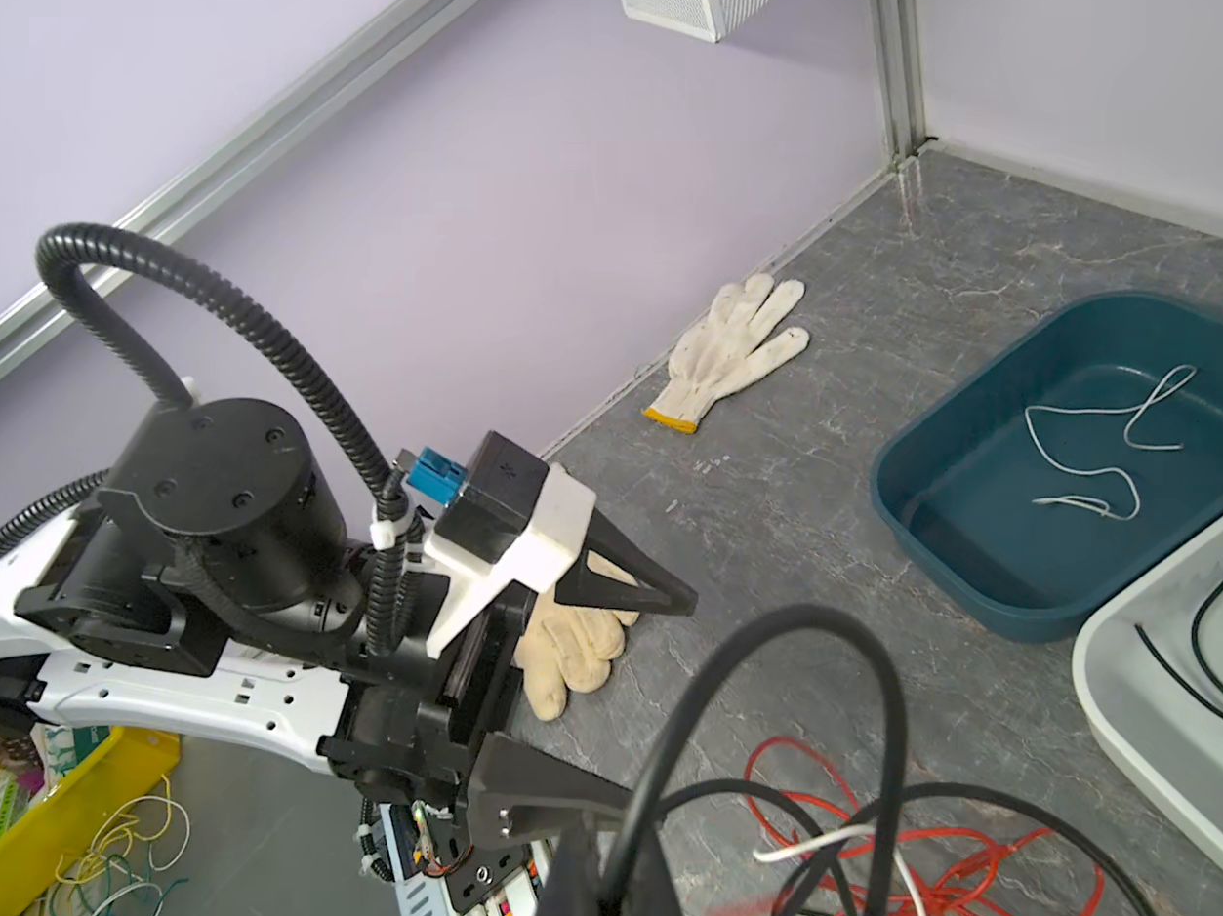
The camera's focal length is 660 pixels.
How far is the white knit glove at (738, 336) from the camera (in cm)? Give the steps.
Real size ≈ 19.2 cm
Edge pixels: (658, 397), (803, 287)
Apparent size = √((803 − 658)² + (397 − 287)²) = 182 px
Distance from the camera = focal length × real size ÷ apparent size = 660 × 19.2 ÷ 182 = 69.6 cm
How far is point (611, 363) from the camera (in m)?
0.79
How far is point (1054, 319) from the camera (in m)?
0.48
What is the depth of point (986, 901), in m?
0.37
